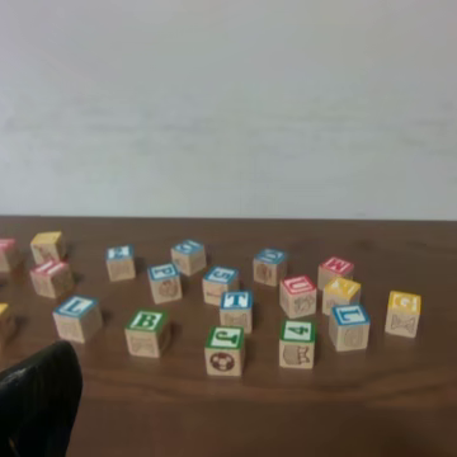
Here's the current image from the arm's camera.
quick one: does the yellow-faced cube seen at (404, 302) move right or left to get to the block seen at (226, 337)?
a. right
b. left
b.

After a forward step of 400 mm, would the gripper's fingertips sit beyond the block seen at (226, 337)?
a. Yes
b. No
a.

